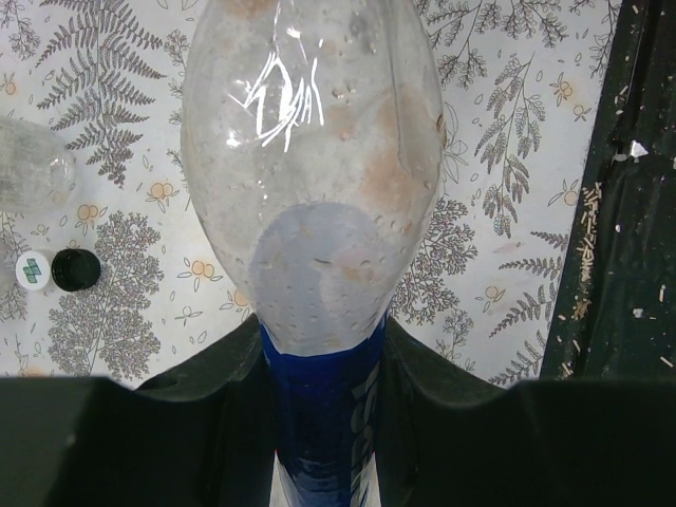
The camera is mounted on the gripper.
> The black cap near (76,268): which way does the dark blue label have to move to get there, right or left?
left
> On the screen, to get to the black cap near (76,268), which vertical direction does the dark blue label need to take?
up
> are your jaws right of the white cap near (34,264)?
yes
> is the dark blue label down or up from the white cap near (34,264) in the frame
down
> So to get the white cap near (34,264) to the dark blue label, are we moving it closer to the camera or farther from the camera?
closer
